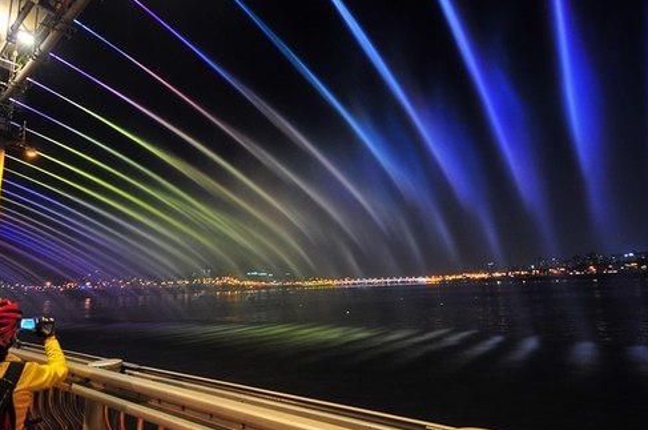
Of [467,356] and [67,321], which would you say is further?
[67,321]

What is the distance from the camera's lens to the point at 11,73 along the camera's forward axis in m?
15.8

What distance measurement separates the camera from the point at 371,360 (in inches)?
1212

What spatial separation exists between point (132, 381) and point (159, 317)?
8206 cm

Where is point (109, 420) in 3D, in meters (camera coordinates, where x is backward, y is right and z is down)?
(-3.05, -1.63, 1.56)

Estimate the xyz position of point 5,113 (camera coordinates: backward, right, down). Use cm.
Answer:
(-1779, -1398, -443)

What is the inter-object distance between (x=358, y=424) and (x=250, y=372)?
26.9 meters

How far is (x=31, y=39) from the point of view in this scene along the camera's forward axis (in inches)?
537

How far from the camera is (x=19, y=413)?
2.79m

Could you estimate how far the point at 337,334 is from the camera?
46019 mm

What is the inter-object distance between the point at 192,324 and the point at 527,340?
150ft

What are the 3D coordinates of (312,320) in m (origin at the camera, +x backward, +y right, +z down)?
(-65.15, -1.96, 16.89)

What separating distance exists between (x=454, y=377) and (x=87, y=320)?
71597 mm

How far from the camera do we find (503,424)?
17733 millimetres

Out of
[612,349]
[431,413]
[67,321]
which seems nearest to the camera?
[431,413]

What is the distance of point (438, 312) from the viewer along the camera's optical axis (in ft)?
246

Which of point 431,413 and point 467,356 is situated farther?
point 467,356

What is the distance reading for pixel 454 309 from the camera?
3150 inches

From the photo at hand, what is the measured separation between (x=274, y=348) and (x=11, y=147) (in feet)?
82.7

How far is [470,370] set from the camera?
27.8 meters

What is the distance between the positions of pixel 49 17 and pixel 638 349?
148ft

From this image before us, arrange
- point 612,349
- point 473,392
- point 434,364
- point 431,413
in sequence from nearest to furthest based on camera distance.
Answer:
point 431,413 < point 473,392 < point 434,364 < point 612,349

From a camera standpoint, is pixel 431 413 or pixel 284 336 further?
pixel 284 336
